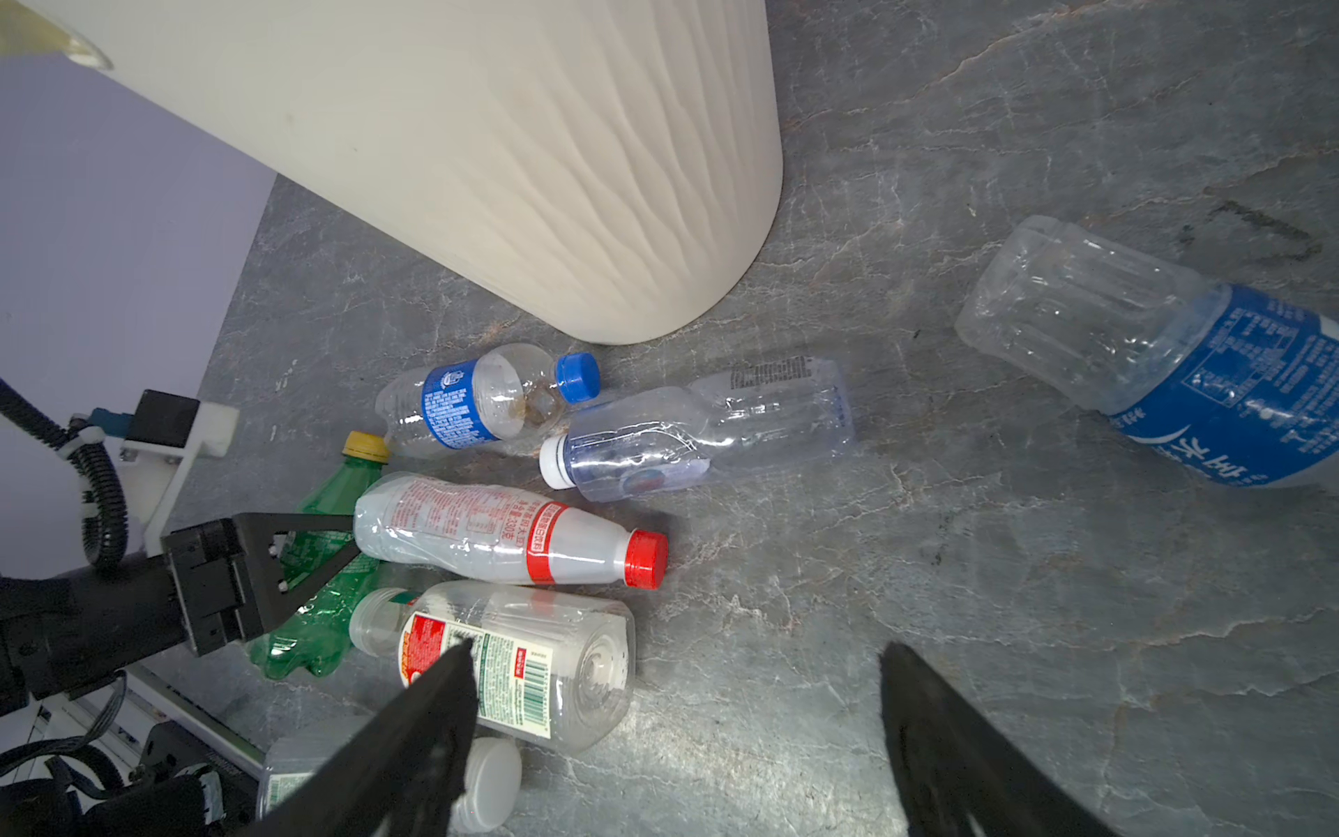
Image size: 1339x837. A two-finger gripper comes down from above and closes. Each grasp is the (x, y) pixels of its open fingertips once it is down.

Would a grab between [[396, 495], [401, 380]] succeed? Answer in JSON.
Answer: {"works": false, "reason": "slips"}

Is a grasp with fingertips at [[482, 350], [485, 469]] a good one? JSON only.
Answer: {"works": true}

